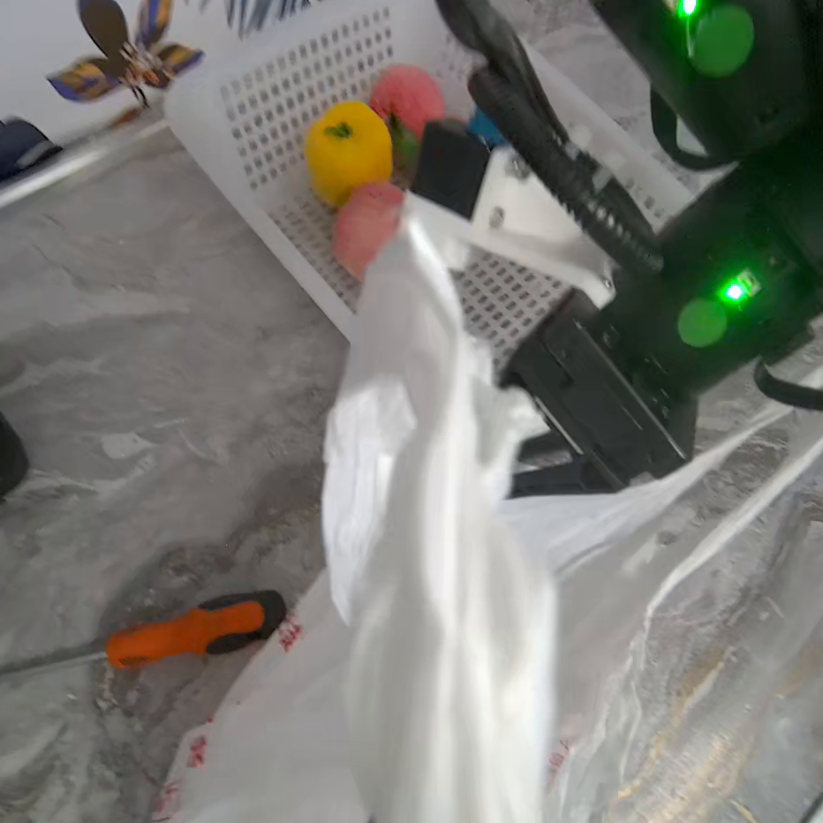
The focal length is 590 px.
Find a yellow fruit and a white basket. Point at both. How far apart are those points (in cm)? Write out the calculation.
Yellow fruit: pixel (350, 150), depth ≈ 45.9 cm
White basket: pixel (293, 97), depth ≈ 46.9 cm
Offset in the image plane ≈ 6.4 cm
Depth offset = 46.9 − 45.9 = 1.0 cm
Total distance = √(offset in the image plane² + depth offset²) = √(6.4² + 1.0²) = 6.5 cm
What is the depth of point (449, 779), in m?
0.08
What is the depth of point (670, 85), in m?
0.16
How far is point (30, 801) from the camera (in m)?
0.35
